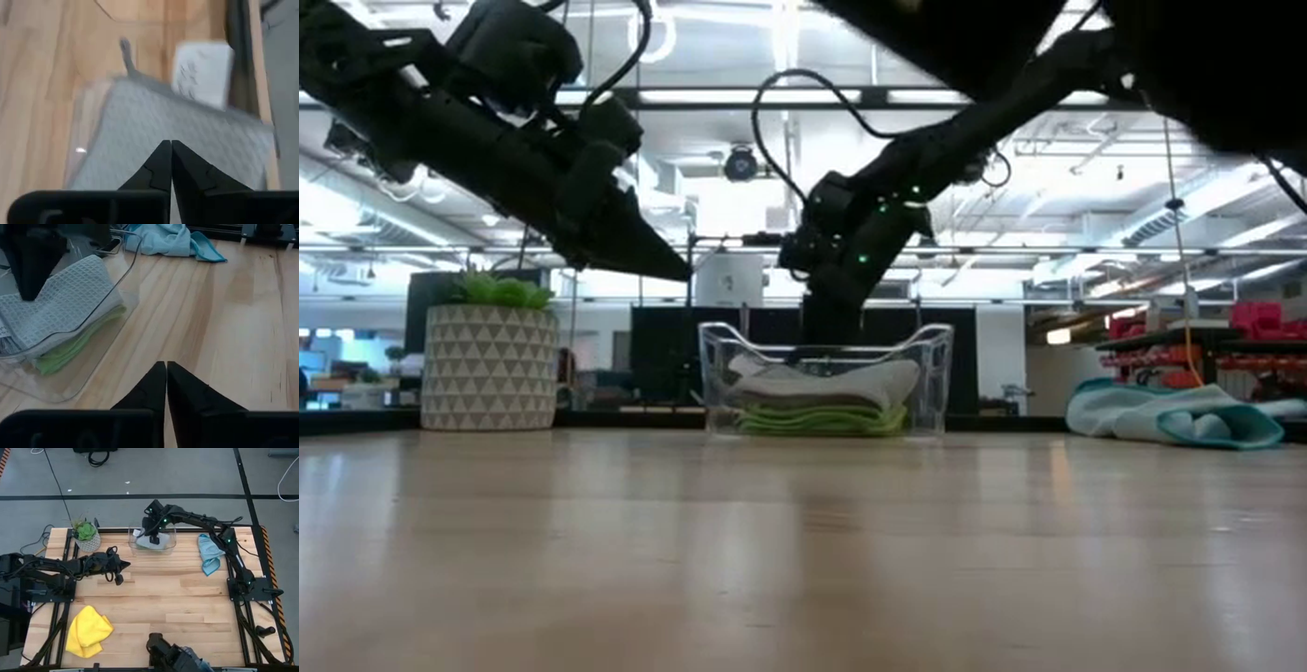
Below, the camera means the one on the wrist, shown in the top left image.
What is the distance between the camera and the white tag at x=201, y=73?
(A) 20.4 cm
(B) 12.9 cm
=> (B) 12.9 cm
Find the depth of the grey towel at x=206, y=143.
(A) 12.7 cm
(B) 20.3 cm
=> (A) 12.7 cm
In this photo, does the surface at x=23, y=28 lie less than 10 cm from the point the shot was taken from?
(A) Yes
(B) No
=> (B) No
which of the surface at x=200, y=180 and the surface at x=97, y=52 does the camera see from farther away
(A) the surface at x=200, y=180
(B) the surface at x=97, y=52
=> (B) the surface at x=97, y=52
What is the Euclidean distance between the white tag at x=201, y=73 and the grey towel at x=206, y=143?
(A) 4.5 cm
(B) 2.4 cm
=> (A) 4.5 cm
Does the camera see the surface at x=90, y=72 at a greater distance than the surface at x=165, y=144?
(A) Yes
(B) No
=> (A) Yes
